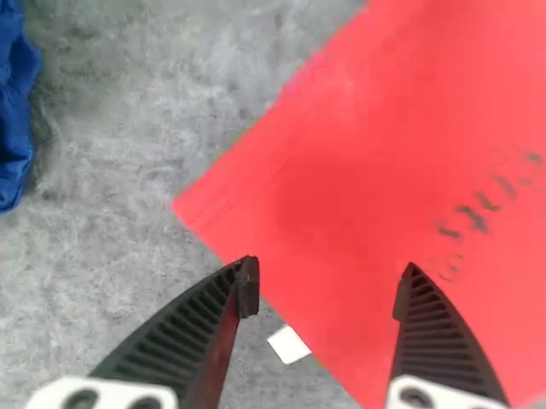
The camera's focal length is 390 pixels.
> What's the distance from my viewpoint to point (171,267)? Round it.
20 centimeters
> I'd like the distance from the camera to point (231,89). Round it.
19 centimeters
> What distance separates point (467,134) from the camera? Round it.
18 centimeters
